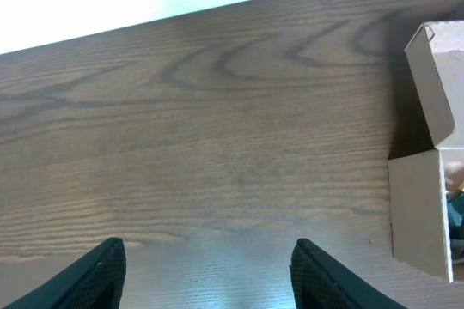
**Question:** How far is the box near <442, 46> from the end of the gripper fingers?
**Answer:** Around 39.4cm to the box near <442, 46>.

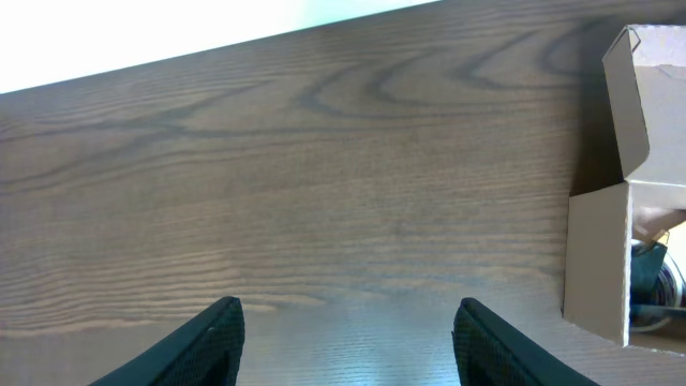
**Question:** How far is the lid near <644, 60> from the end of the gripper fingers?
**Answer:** Around 41.1cm to the lid near <644, 60>.

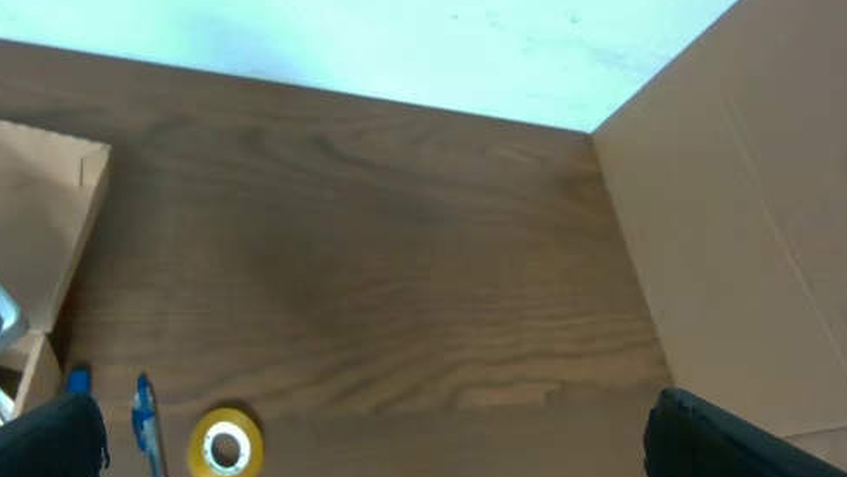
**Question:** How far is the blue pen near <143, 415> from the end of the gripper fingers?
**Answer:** Around 37.0cm to the blue pen near <143, 415>.

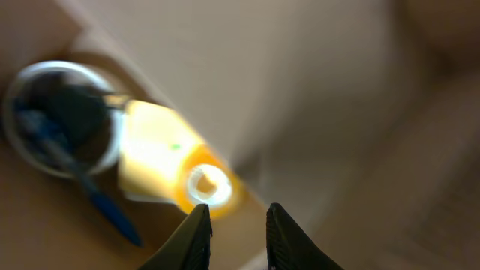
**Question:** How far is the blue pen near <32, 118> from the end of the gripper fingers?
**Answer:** Around 18.9cm to the blue pen near <32, 118>.

